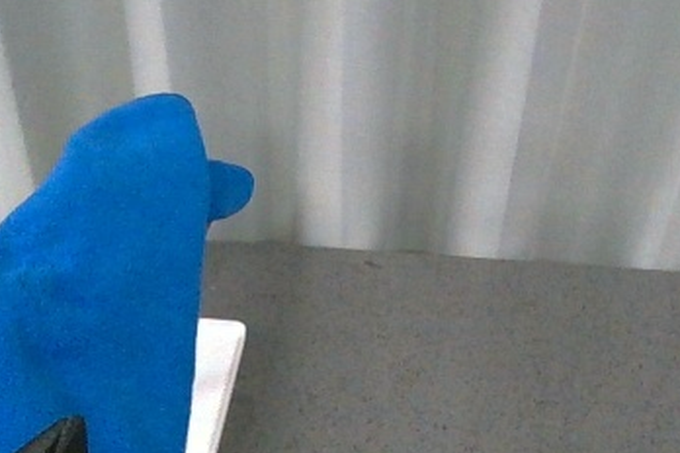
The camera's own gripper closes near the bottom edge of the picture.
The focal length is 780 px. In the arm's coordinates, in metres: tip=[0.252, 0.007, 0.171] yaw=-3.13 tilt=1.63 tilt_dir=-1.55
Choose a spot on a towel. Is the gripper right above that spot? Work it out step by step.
Towel: at (65, 334)
Going straight down, the gripper lands: below the picture
Error right in the picture ≈ -0.119 m
Error up in the picture ≈ 0.206 m
Picture right, in the arm's axes = (cos(yaw), sin(yaw)) = (cos(-3.13), sin(-3.13)) = (-1.000, -0.012)
Picture up, in the arm's axes = (-sin(yaw), cos(yaw)) = (0.012, -1.000)
Move = error right × picture right + error up × picture up = -0.119 × (-1.000, -0.012) + 0.206 × (0.012, -1.000) = (0.121, -0.205) m
Target = tip + move = (0.252, 0.007) + (0.121, -0.205) = (0.373, -0.198) m
Distance to move = √(0.121² + (-0.205)²) = 0.238 m
Lined up (within 0.02 m)? 0.238 ≥ 0.02, so no
